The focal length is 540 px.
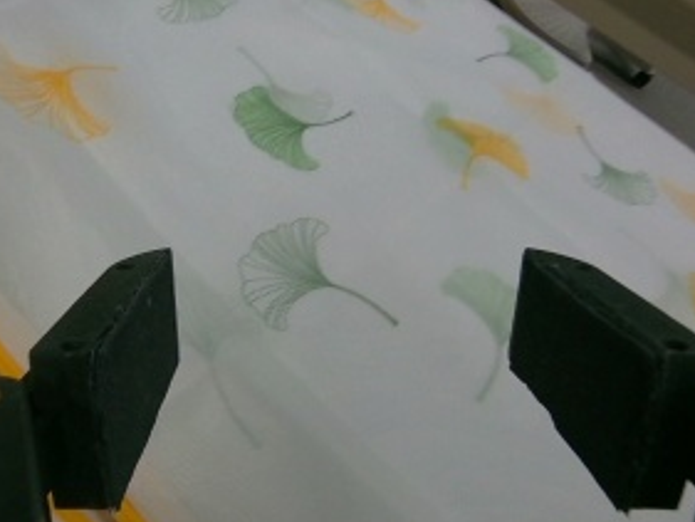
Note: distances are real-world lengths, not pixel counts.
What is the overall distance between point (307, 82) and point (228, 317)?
0.460 ft

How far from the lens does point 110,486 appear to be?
0.068m

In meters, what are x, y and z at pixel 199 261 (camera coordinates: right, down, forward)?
(-0.051, 0.000, 0.182)

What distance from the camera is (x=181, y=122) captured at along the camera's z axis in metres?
0.217

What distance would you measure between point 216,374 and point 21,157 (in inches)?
4.13

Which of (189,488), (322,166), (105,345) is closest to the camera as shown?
(105,345)

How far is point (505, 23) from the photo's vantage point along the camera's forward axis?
1.241 ft

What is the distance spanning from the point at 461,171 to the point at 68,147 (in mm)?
175

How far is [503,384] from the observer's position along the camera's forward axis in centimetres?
20.0

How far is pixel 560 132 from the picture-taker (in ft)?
1.048

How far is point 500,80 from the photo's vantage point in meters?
0.331

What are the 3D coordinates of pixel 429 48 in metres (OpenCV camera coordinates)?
(0.048, -0.128, 0.325)

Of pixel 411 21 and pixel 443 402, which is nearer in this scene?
pixel 443 402

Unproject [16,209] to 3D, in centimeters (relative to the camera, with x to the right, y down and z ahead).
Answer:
(-10.9, -1.7, 16.7)

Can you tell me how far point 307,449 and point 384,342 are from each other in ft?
0.160

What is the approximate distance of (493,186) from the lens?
267mm

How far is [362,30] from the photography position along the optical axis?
0.310m

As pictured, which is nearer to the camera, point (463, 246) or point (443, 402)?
point (443, 402)

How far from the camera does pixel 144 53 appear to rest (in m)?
0.233

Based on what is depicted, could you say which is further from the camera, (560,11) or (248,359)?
(560,11)

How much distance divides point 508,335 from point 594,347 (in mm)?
139

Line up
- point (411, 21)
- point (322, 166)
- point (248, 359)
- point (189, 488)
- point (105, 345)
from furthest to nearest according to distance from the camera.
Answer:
point (411, 21) → point (322, 166) → point (248, 359) → point (189, 488) → point (105, 345)

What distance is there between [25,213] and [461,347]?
158 millimetres
